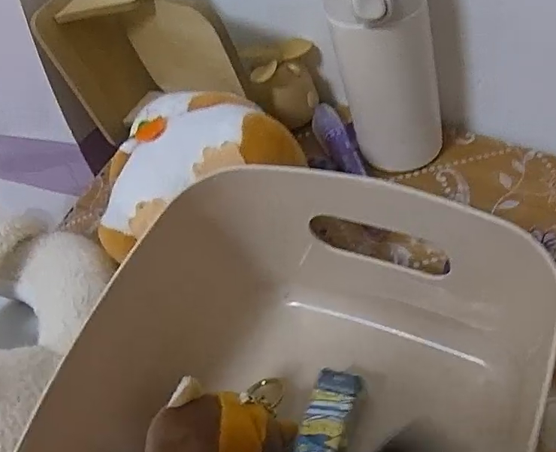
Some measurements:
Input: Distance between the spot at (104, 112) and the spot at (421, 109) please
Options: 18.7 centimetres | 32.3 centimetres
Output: 32.3 centimetres
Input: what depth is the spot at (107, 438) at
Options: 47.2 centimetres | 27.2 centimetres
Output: 27.2 centimetres
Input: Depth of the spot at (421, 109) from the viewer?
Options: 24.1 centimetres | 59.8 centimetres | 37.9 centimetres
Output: 37.9 centimetres
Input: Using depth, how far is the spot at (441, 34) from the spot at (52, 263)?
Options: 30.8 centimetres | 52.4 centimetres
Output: 30.8 centimetres
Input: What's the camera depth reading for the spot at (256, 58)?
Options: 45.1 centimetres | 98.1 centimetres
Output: 45.1 centimetres
